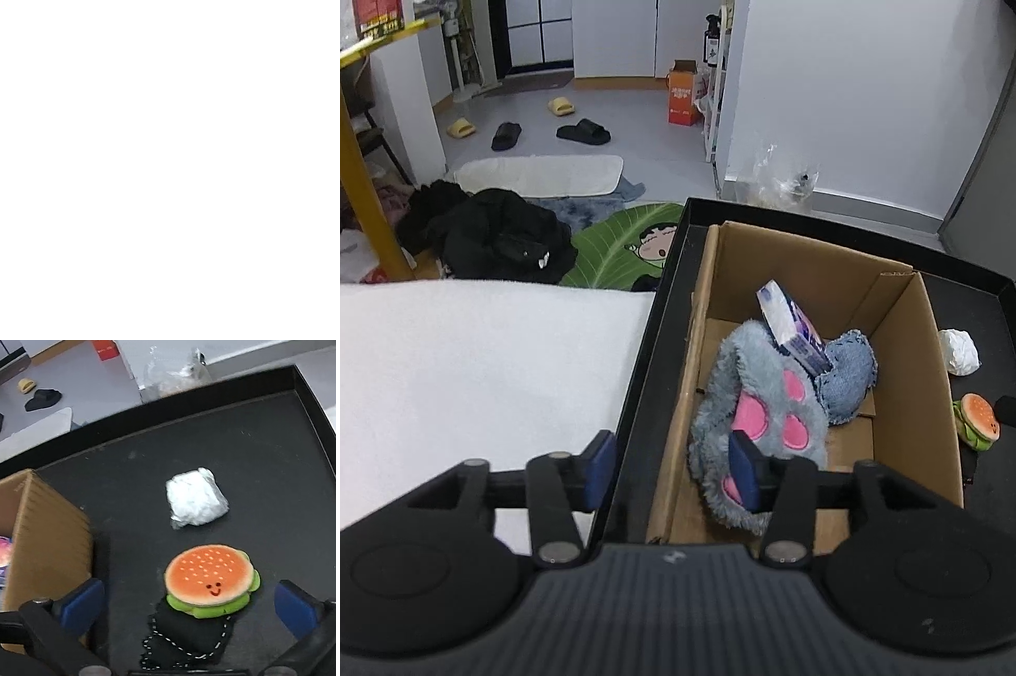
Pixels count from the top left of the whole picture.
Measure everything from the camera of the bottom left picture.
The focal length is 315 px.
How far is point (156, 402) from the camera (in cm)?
31.8
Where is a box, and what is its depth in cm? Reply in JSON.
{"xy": [45, 525], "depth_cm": 20.7}
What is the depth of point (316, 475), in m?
0.25
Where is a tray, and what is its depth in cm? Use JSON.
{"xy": [265, 441], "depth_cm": 28.7}
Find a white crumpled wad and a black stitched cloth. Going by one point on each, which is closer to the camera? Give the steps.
White crumpled wad: pixel (196, 504), depth ≈ 24.5 cm
Black stitched cloth: pixel (188, 637), depth ≈ 20.0 cm
Depths: 20.0 < 24.5
Answer: black stitched cloth
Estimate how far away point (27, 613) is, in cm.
8.0
